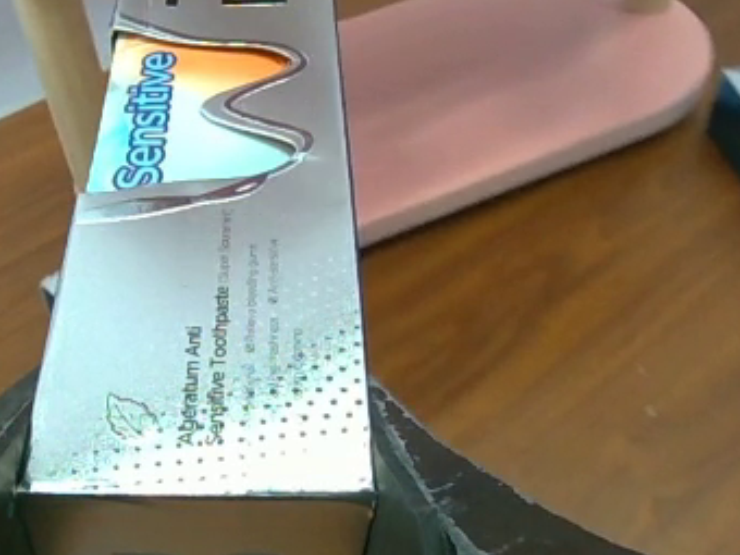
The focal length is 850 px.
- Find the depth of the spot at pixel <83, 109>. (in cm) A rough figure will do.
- Looks like 39 cm.
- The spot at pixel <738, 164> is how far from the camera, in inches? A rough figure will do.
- 19 in, roughly.
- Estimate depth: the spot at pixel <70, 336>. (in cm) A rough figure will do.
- Maybe 12 cm.
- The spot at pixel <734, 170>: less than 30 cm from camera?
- Nope
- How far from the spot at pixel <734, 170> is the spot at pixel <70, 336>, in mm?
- Best guess: 453 mm.
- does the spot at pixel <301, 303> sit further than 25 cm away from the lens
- Nope
